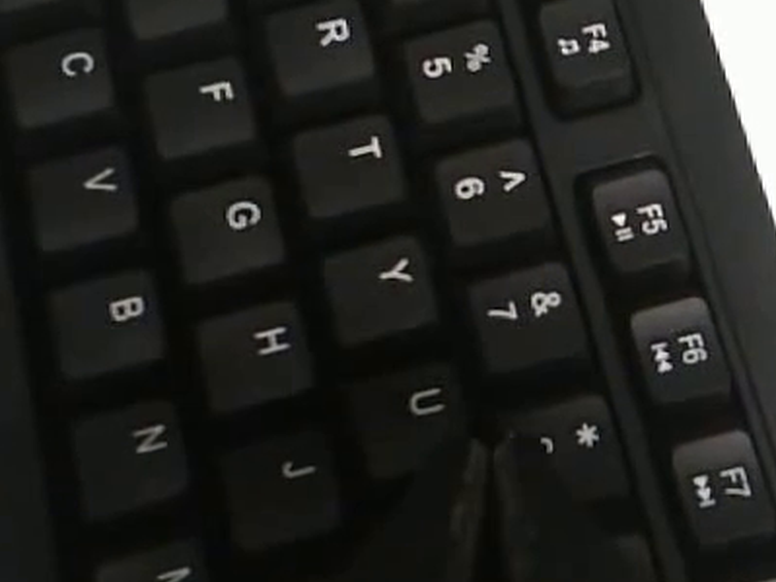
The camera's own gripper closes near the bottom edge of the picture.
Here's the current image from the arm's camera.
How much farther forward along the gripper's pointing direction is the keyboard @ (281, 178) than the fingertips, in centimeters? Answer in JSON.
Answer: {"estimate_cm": 3.5}
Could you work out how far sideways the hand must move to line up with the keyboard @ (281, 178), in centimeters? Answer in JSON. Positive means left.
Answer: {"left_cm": 3.0}
